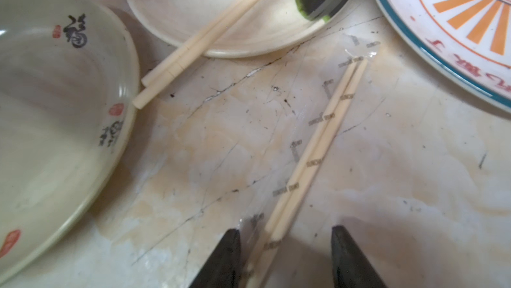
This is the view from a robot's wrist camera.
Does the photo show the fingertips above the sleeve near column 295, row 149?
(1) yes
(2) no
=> 2
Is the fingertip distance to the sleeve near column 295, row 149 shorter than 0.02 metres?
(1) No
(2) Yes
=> 1
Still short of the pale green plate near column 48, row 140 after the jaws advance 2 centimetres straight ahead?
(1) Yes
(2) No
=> 1
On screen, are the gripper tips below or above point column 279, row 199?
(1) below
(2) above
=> 1
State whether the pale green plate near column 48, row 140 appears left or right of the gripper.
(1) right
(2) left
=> 2
